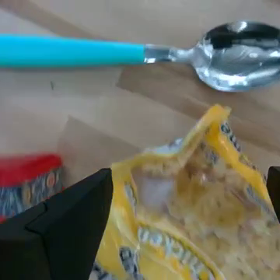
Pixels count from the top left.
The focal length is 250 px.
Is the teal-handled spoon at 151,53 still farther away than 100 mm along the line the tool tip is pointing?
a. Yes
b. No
b
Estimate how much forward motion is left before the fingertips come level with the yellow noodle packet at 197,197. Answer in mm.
10 mm
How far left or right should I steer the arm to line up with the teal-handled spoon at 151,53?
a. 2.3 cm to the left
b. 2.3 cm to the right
a
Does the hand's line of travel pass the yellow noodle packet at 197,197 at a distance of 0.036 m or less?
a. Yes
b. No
a
